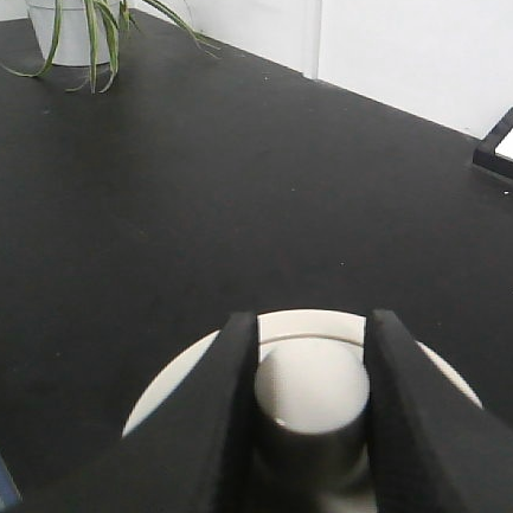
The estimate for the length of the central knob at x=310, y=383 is 2.8 cm.
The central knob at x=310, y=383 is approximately 1.9 cm in width.
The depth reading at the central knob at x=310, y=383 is 11.0 cm.
